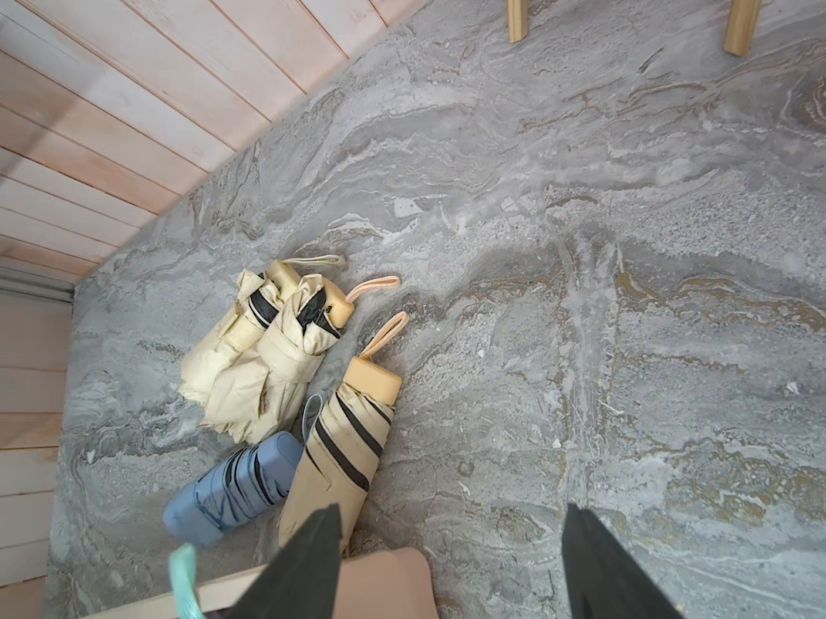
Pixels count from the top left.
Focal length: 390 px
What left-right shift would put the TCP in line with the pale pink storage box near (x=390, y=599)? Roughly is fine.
4 cm left
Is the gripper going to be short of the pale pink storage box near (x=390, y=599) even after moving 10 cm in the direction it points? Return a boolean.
false
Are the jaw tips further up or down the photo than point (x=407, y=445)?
down
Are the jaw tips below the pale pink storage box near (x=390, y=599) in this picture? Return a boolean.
false
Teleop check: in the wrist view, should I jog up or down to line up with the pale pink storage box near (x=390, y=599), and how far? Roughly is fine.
18 cm down
